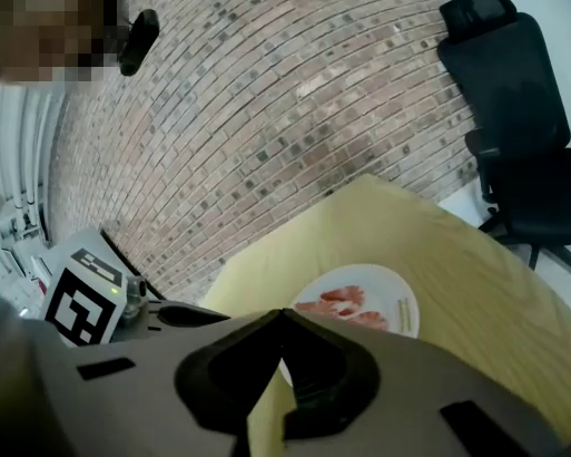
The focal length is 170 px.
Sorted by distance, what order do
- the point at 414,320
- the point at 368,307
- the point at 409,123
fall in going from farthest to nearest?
the point at 409,123 > the point at 368,307 > the point at 414,320

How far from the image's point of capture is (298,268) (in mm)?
310

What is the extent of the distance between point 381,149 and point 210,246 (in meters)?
0.98

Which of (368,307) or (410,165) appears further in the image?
(410,165)

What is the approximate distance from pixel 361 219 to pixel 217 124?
2.247 feet

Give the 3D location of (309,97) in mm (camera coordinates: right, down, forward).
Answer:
(98, -508, 551)

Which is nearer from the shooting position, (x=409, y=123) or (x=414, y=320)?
(x=414, y=320)

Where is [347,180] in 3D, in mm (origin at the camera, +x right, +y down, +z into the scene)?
(269, -208, 684)

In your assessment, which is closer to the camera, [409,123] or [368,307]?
[368,307]

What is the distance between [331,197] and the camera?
509 mm

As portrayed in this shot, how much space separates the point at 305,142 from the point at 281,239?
41.6 cm

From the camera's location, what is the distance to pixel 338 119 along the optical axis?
58.0 cm

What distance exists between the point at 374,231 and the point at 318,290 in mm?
131

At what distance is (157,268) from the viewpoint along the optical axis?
1055 mm

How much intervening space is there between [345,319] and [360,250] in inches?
4.46

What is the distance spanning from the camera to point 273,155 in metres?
0.67

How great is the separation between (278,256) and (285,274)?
90mm

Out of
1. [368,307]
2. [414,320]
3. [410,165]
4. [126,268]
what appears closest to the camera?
[414,320]

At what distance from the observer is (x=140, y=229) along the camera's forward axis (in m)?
0.91

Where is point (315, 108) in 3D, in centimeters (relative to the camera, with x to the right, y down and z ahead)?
(12.0, -46.7, 56.9)

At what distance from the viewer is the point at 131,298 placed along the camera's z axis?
126 millimetres

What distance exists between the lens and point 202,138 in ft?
2.13

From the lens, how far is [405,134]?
567 millimetres
